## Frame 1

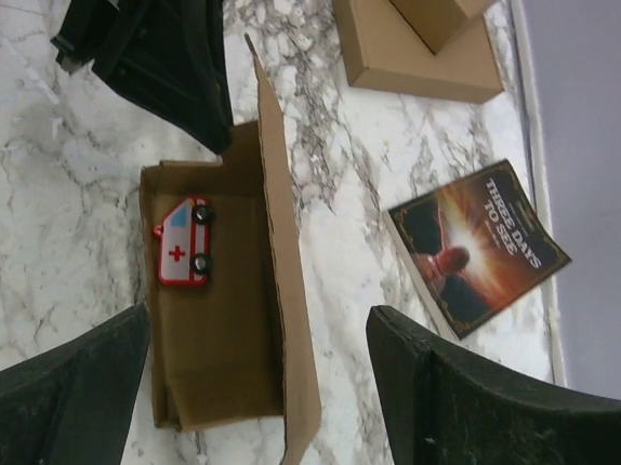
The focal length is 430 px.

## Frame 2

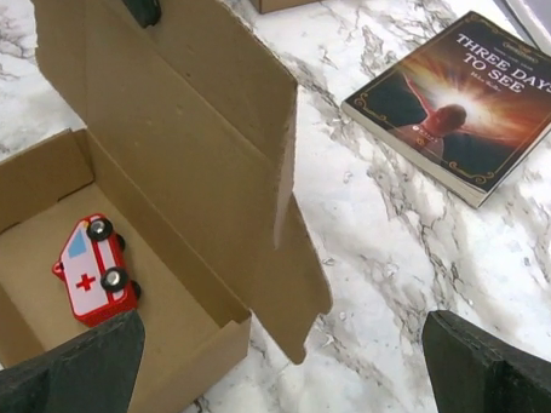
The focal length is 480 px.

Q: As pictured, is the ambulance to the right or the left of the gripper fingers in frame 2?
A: left
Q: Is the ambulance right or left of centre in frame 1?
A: left
